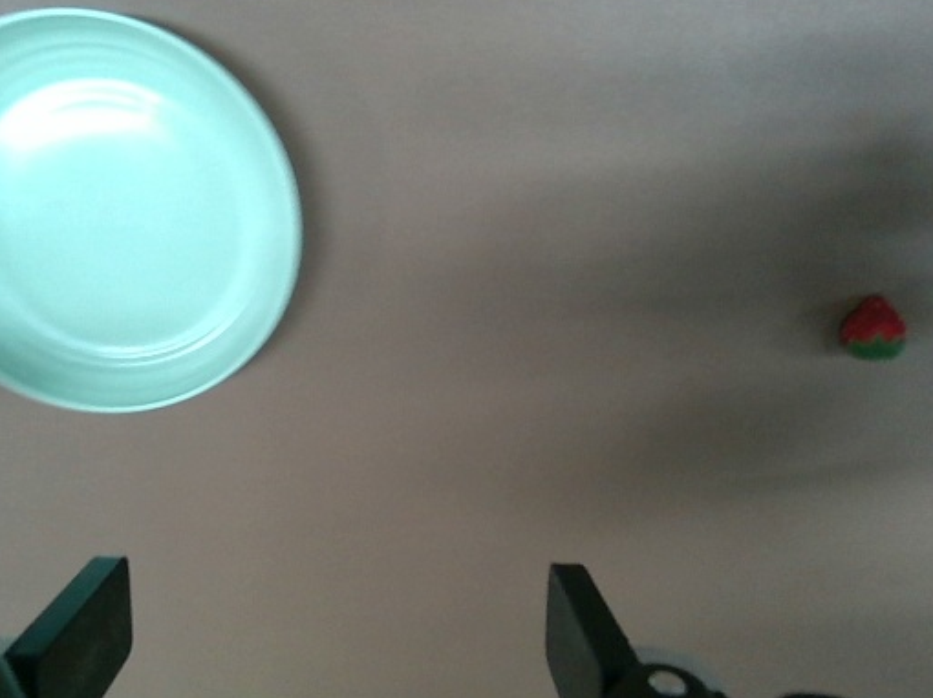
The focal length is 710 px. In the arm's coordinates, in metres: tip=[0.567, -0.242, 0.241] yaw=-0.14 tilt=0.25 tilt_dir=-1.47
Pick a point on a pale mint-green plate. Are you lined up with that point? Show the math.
Pale mint-green plate: at (88, 212)
Going straight down, the gripper lands at: (337, 307)
Offset right in the picture ≈ -0.125 m
Offset up in the picture ≈ 0.058 m
Picture right, in the arm's axes = (cos(yaw), sin(yaw)) = (cos(-0.14), sin(-0.14)) = (0.990, -0.140)
Picture up, in the arm's axes = (-sin(yaw), cos(yaw)) = (0.140, 0.990)
Move = offset right × picture right + offset up × picture up = -0.125 × (0.990, -0.140) + 0.058 × (0.140, 0.990) = (-0.116, 0.075) m
Target = tip + move = (0.567, -0.242) + (-0.116, 0.075) = (0.451, -0.167) m
Length of the move = √((-0.116)² + 0.075²) = 0.138 m
Lined up (within 0.02 m)? 0.138 ≥ 0.02, so no
